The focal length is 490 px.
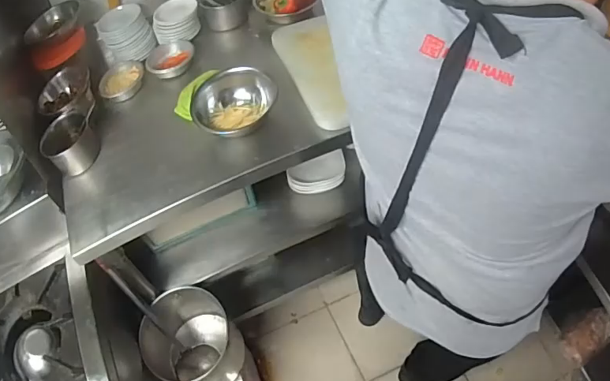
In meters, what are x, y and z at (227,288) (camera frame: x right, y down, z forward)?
(-0.258, 0.307, 1.548)

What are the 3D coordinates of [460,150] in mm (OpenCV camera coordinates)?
(158, -44, 484)

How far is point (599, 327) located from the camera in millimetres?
1231

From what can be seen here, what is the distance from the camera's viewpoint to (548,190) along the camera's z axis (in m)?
0.45

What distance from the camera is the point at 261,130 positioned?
1.01 meters

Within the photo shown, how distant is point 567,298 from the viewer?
4.241 feet

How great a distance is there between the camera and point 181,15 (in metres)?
1.11

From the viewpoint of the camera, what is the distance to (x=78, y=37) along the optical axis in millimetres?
1046

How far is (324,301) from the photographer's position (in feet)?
5.32

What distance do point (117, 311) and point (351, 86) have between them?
791mm

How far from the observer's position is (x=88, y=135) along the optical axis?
0.98 meters

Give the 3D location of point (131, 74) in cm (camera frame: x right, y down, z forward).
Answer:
(-42.9, -28.8, 110.8)

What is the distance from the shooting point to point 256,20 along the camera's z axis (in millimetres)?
1196
